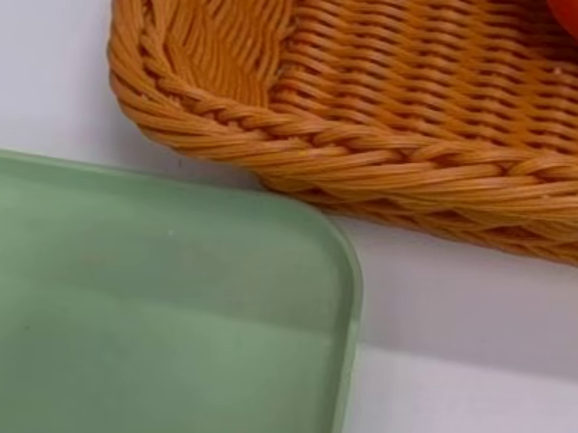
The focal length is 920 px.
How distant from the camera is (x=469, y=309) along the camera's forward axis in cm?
30.5

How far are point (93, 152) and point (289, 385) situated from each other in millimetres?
113

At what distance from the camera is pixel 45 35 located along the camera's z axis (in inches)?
14.07

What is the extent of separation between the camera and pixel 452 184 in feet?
0.744

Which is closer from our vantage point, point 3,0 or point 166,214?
point 166,214

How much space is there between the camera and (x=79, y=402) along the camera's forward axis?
0.281m

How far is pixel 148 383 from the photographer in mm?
285

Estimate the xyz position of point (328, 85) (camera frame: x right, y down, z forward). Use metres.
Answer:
(0.013, -0.046, 0.333)

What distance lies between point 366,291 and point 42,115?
0.445 feet

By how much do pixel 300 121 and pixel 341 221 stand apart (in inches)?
3.64

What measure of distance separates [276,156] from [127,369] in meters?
0.097

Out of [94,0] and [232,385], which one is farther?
[94,0]

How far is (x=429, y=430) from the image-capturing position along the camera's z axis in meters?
0.283

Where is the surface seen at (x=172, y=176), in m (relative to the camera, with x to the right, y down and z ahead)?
(-0.042, -0.014, 0.325)

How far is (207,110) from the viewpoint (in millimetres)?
237

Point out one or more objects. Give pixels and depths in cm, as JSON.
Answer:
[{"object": "tray", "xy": [34, 432], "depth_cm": 27.5}]

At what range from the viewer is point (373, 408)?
286mm
